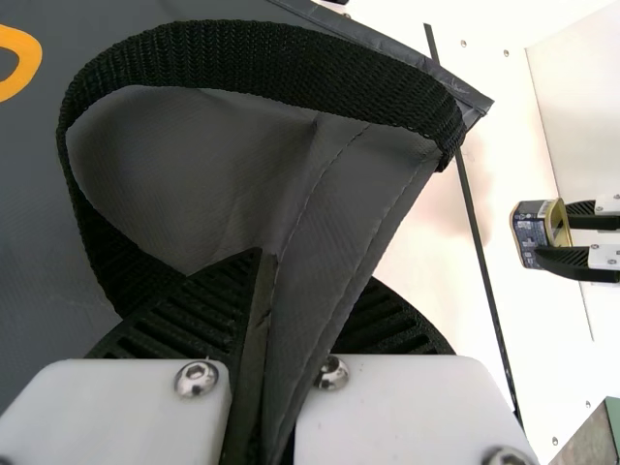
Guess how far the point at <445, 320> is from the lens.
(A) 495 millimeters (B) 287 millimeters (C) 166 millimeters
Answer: A
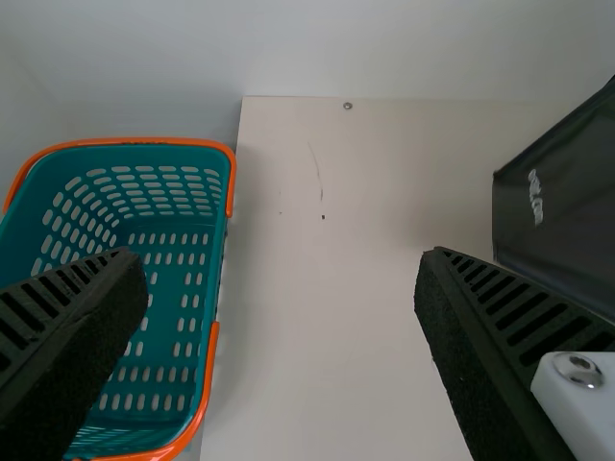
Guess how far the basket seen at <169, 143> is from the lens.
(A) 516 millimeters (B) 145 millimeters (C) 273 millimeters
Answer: A
